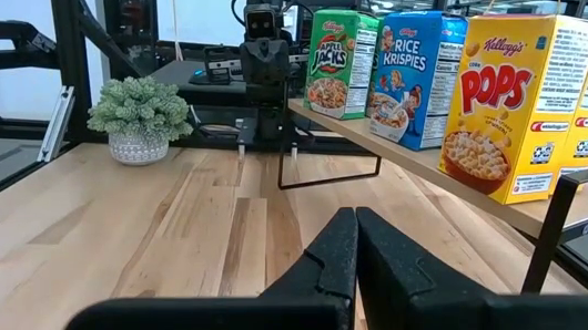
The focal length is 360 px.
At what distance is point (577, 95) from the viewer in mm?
213

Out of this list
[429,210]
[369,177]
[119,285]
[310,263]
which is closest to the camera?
[310,263]

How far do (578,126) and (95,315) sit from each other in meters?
0.288

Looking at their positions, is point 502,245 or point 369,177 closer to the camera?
point 502,245

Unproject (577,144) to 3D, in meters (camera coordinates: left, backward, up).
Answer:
(-0.197, -0.233, 0.014)

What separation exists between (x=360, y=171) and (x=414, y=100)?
370mm

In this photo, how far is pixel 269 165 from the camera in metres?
0.692

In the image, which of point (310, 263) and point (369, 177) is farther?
point (369, 177)

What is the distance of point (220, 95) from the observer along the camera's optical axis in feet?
3.122

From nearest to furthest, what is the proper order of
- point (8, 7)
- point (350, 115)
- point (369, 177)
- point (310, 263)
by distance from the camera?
point (310, 263) < point (350, 115) < point (369, 177) < point (8, 7)

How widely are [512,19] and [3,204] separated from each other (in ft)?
1.964

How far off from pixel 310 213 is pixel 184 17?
2327 millimetres

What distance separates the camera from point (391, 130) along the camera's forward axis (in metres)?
0.358

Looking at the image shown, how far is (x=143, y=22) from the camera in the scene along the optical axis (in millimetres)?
2450

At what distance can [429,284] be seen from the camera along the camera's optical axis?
0.060 m

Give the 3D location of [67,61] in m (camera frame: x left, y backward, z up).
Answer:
(0.407, -0.680, 0.188)

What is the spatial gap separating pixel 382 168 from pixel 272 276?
1.306 ft

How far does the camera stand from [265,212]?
1.689ft

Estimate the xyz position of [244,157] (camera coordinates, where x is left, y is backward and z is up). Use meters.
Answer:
(0.095, -0.723, 0.014)

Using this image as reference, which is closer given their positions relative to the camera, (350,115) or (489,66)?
(489,66)

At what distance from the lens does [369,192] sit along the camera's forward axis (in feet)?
1.976

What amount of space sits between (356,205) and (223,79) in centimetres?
29.3

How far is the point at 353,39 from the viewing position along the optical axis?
39.9 cm
